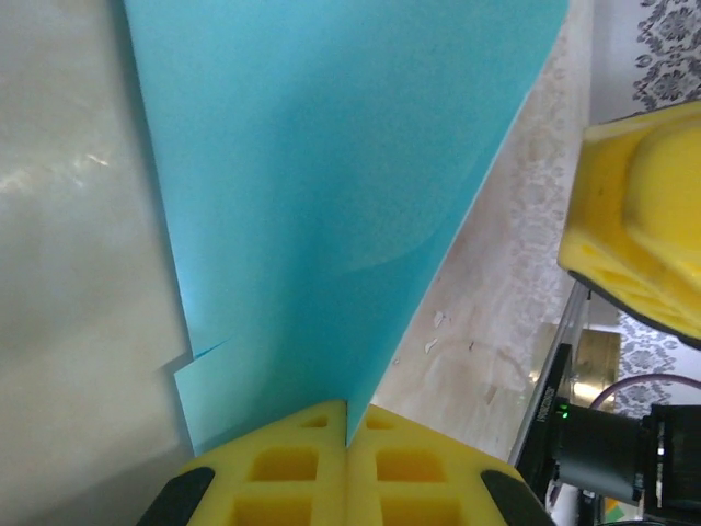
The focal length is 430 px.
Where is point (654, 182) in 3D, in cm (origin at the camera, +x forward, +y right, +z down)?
(5.9, 4.3, -1.2)

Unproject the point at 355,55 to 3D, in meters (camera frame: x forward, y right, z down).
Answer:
(0.077, 0.002, -0.038)

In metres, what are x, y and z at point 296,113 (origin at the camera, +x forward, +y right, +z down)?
(0.075, -0.008, -0.027)

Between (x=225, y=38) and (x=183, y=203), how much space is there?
1.01 inches

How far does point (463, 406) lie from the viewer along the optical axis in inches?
7.41

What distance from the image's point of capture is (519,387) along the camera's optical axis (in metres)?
0.278

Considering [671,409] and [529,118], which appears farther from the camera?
[671,409]

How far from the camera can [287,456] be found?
7.2cm

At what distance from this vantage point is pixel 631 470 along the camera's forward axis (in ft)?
0.989

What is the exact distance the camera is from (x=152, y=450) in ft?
0.219

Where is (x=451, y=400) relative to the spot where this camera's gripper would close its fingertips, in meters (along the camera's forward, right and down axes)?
(0.082, 0.044, 0.020)

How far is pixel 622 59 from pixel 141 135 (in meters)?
0.575

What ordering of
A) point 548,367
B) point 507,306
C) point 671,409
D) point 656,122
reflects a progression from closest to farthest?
1. point 656,122
2. point 507,306
3. point 671,409
4. point 548,367

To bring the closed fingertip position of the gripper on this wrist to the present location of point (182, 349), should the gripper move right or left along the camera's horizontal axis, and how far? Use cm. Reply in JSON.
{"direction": "left", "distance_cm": 2.7}

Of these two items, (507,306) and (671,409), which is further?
(671,409)

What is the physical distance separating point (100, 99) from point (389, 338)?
0.063 m

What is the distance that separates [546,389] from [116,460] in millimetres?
364

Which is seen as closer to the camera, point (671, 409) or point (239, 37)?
point (239, 37)

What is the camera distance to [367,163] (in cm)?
8.2

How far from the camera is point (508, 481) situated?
0.061 metres

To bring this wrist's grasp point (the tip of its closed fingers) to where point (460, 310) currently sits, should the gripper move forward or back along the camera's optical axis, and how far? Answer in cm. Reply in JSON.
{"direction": "forward", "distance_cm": 8.1}

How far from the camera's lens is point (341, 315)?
86 mm

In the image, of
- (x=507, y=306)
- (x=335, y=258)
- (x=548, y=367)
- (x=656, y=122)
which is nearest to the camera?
(x=656, y=122)

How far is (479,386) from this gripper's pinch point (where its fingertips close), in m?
0.130

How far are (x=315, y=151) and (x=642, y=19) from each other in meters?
0.550

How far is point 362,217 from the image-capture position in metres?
0.083

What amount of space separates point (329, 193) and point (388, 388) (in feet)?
0.234
